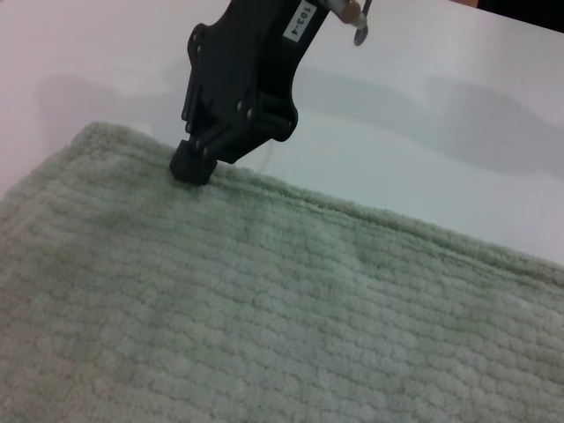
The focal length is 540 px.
### Is it more than 40 centimetres from the camera to the surface at column 79, row 218?
No

### Of the surface at column 70, row 65 and the surface at column 257, row 307, which one is farther from the camera?
The surface at column 70, row 65

### Give me the range from the camera to the surface at column 347, row 207. No need to be exact. Spell it out.
Thirty-one centimetres

### In this picture, how far from the camera is the surface at column 330, row 246? No need to be exact. Spell it out.
Twenty-nine centimetres

### Relative to the surface at column 360, row 321, how far back does the surface at column 382, row 222 sit? No need to be exact. Spell it out.
Five centimetres

